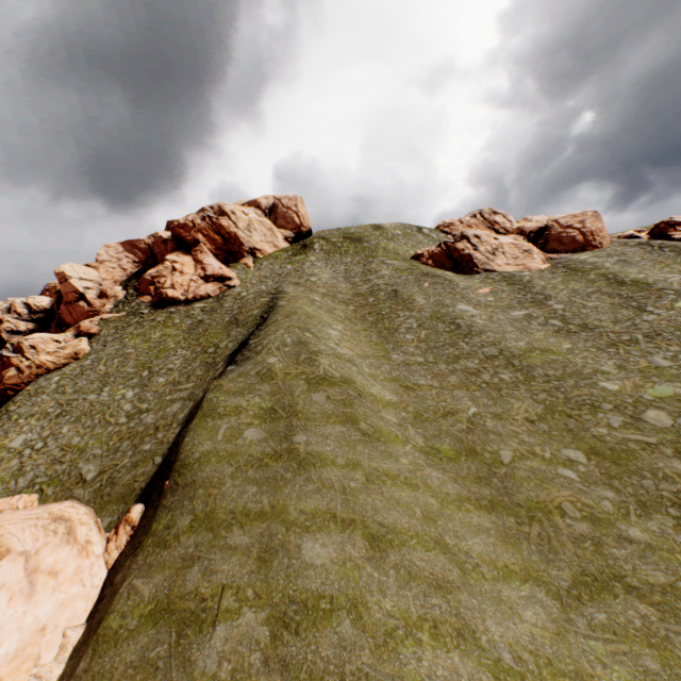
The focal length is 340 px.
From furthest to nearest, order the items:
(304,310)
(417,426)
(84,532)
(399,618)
(304,310) > (417,426) > (84,532) > (399,618)

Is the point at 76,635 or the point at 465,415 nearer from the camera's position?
the point at 76,635

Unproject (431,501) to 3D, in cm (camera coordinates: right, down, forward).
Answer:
(411, 728, 1538)

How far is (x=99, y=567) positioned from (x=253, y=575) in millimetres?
8579

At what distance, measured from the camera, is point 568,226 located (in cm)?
4641

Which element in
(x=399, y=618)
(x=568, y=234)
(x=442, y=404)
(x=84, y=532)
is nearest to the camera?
(x=399, y=618)

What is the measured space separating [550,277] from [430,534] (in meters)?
35.9

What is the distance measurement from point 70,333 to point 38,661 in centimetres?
4746

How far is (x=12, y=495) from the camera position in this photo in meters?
25.0

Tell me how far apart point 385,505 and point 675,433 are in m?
16.3

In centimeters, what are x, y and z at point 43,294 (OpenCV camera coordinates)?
(-5257, -818, 6019)

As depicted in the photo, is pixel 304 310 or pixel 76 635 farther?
pixel 304 310

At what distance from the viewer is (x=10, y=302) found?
55.3 metres

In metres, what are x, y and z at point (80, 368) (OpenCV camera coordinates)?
(-29.13, 3.16, 38.12)

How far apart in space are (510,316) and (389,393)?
17.4 m

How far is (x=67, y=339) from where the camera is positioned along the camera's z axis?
44.1m

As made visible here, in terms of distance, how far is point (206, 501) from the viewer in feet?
49.4

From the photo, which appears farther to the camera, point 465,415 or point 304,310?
point 304,310

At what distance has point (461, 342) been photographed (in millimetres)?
29219

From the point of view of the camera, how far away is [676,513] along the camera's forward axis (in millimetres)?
14609

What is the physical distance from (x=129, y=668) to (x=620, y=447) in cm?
2285

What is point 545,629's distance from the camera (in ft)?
36.4

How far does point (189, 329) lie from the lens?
141 feet
